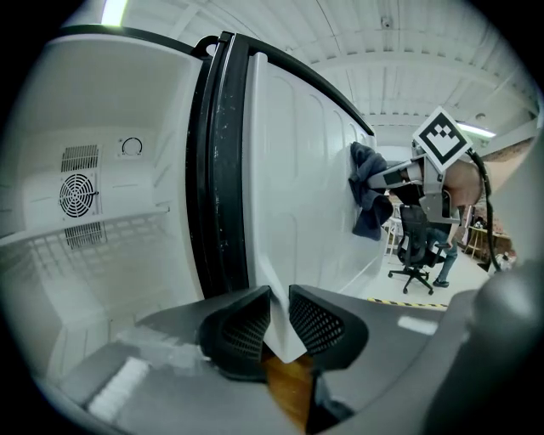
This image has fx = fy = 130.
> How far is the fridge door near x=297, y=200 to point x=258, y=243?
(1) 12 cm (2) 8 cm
(2)
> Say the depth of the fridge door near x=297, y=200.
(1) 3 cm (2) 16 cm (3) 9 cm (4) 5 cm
(2)
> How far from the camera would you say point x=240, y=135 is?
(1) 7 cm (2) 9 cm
(2)
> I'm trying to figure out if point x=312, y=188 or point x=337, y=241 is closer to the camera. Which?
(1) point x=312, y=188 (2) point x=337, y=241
(1)
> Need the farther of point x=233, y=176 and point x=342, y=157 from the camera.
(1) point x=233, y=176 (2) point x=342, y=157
(2)
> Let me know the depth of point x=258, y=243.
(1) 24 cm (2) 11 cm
(2)
